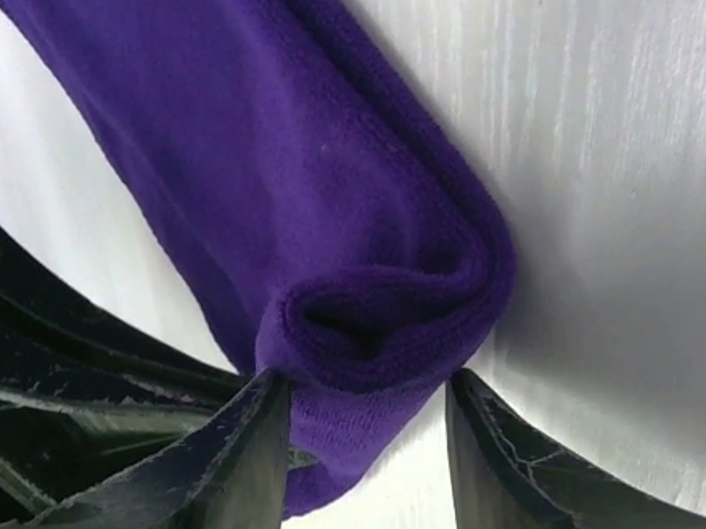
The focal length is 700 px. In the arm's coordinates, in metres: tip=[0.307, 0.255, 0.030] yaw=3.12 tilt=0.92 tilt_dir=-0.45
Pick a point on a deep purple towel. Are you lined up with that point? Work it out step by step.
Deep purple towel: pixel (322, 211)
Spot straight below the gripper: (365, 379)
Offset right in the picture ≈ -0.034 m
Offset up in the picture ≈ 0.023 m
Picture right, in the arm's axes = (cos(yaw), sin(yaw)) = (cos(3.12), sin(3.12)) = (-1.000, 0.022)
Picture up, in the arm's axes = (-sin(yaw), cos(yaw)) = (-0.022, -1.000)
Move = offset right · picture right + offset up · picture up = -0.034 · (-1.000, 0.022) + 0.023 · (-0.022, -1.000) = (0.033, -0.024) m
Target = tip + move = (0.307, 0.255) + (0.033, -0.024) = (0.340, 0.231) m
Distance to move = √(0.033² + (-0.024)²) = 0.041 m
Lined up (within 0.02 m)? 0.041 ≥ 0.02, so no
